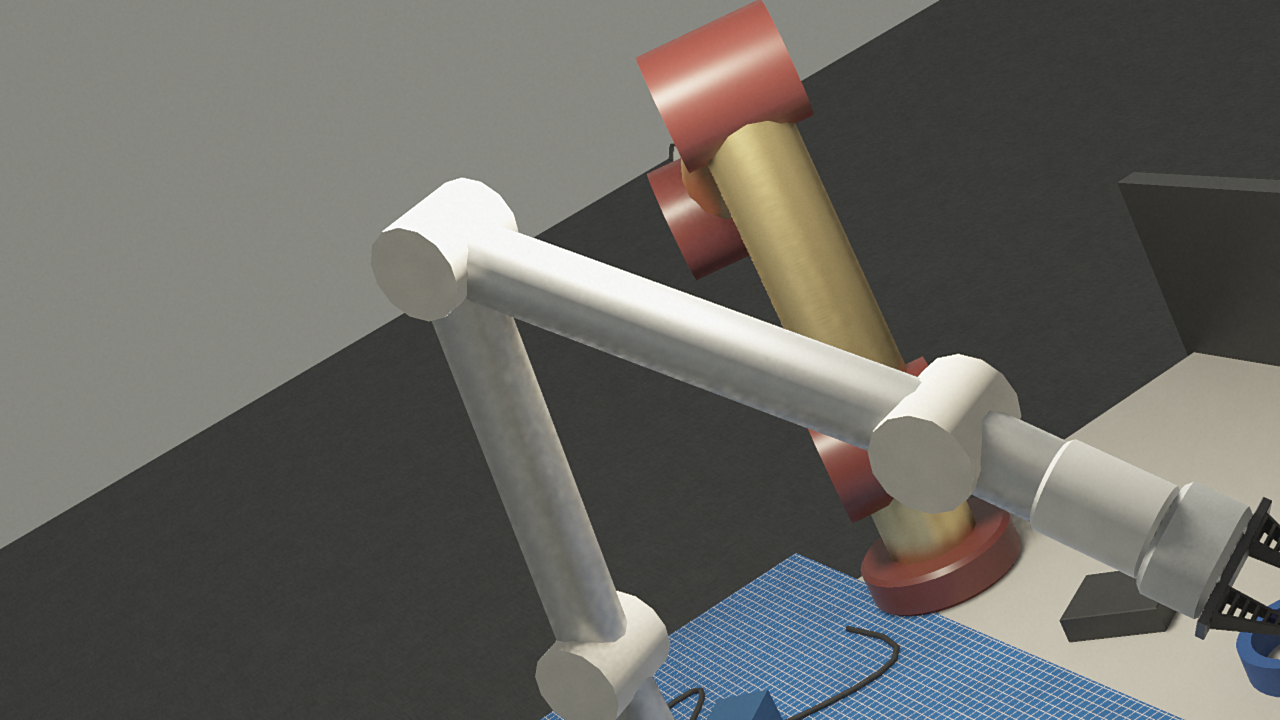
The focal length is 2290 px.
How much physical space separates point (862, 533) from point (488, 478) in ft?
4.05

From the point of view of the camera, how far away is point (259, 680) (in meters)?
4.17

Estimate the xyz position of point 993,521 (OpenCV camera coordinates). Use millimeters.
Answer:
(289, 132, 1867)

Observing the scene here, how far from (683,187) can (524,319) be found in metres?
0.48

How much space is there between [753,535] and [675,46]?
6.765 feet

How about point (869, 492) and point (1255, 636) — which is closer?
point (1255, 636)

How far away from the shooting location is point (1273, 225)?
1.88 meters

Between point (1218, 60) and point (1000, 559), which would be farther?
point (1218, 60)

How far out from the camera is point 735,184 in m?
1.79

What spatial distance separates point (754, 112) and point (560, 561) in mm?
413

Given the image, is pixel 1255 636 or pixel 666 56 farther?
pixel 666 56

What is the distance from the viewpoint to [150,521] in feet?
17.88

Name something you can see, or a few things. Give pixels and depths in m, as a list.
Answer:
- box (1112, 609): 1.679 m

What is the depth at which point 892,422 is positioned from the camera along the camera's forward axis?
1344 millimetres

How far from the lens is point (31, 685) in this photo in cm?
472.6

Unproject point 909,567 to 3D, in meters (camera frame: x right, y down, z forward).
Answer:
(0.219, 0.169, 1.859)

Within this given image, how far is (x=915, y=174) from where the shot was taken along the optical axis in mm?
5243

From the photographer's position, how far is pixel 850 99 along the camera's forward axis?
6158 millimetres
